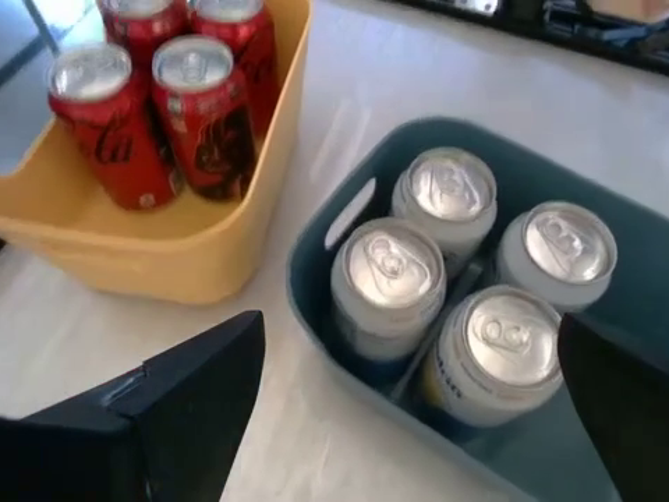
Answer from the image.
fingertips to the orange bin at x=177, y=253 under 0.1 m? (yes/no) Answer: no
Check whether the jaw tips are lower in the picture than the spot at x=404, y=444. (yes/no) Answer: no
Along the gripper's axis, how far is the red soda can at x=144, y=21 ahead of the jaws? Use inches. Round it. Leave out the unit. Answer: 11
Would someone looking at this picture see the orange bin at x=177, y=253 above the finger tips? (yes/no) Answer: yes
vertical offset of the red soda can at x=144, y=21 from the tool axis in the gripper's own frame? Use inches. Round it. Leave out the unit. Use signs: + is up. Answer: 4
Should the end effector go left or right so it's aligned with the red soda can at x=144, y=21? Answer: left
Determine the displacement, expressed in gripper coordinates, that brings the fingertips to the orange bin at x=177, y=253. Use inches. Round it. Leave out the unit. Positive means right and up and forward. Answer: [-4, -1, 5]
